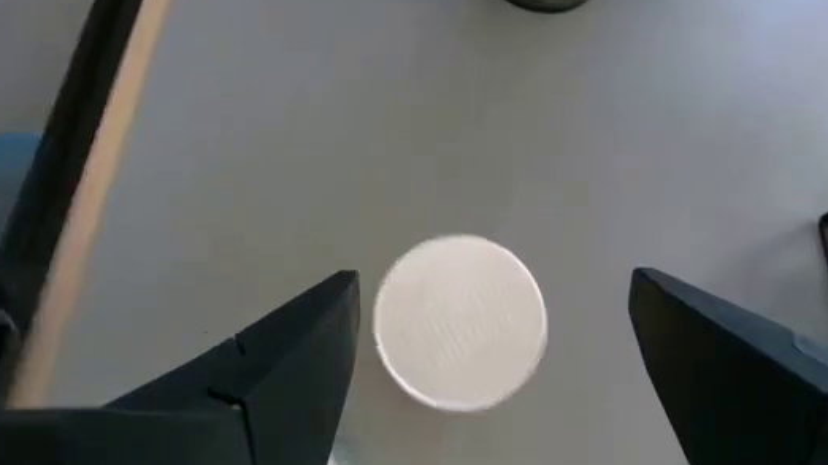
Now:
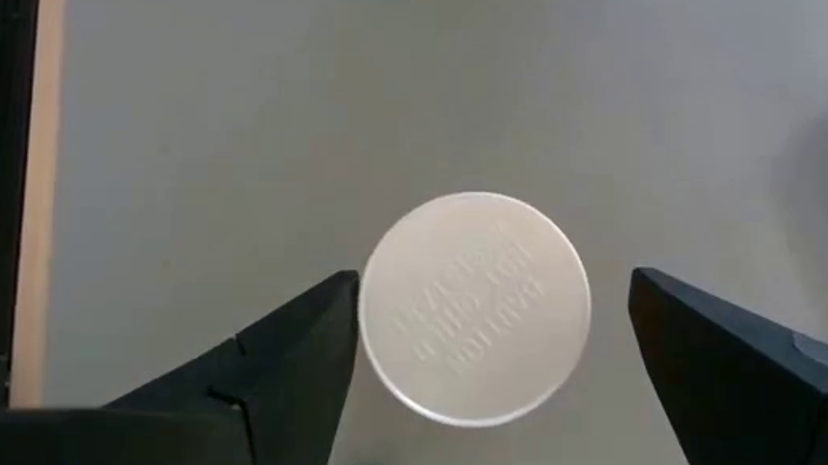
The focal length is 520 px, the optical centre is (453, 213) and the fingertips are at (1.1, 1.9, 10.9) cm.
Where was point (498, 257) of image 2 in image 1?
[483, 285]
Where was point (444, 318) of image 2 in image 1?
[437, 325]
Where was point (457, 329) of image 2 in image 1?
[445, 334]
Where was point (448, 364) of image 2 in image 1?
[435, 358]
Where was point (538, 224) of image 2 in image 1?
[514, 267]
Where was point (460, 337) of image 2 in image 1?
[447, 340]
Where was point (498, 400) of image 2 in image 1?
[471, 390]
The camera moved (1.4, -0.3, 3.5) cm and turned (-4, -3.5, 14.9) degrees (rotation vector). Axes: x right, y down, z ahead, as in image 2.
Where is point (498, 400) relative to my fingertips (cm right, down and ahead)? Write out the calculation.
Same point in image 1: (471, 390)
Lens distortion: small
Corrected for the turn = (471, 390) rotated by (4, 3.5, -14.9) degrees = (542, 337)
Disparity in y = 337 - 400 = -63 px
Pixels from centre = 337 - 213 = 124 px
Depth = (focal length * move down - pixels from centre * move ahead) / disparity = (520 * (-0.3) - 124 * 3.5) / (-63) = (-156 - 434) / (-63) = -590 / (-63) = 9.4 cm
Right of the camera = (x - centre x) * depth / focal length = (498 - 453) * 9.4 / 520 = 0.8 cm
Down from the camera = (y - centre y) * depth / focal length = (400 - 213) * 9.4 / 520 = 3.4 cm
From the fingertips = (right, down, depth) - fingertips = (0.8, 3.4, 9.4) - (1.1, 1.9, 10.9) = (-0.3, 1.5, -1.5) cm
Would closing now pinch that exact spot? yes
